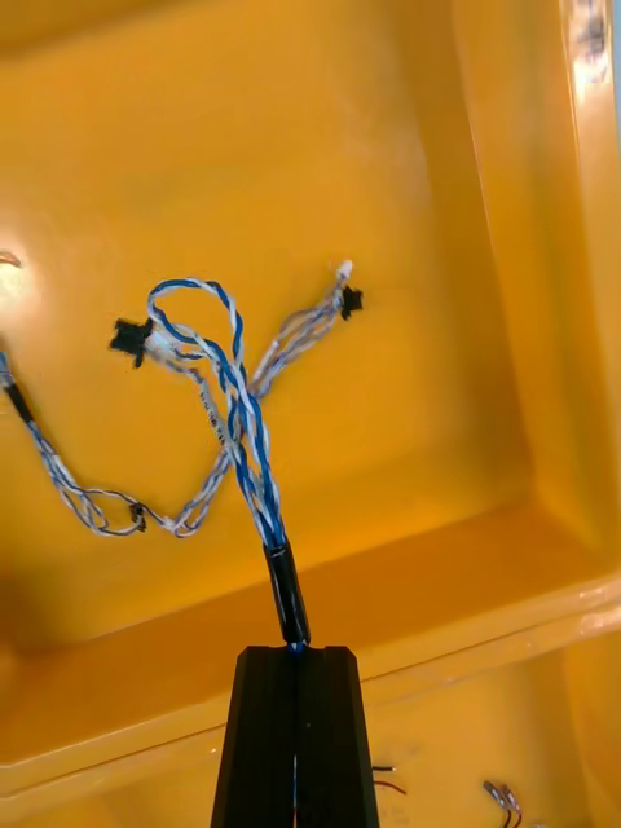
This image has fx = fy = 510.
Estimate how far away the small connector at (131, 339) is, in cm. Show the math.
Actual span ≈ 1.4 cm
Edge pixels: (116, 335), (145, 344)
Span in pixels = √((145 − 116)² + (344 − 335)²) = 30 px
Distance from the camera = focal length × actual span / span in pixels = 510 × 1.4 / 30 = 23.8 cm
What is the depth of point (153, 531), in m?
0.264
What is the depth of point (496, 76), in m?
0.203
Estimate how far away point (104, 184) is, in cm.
21.6
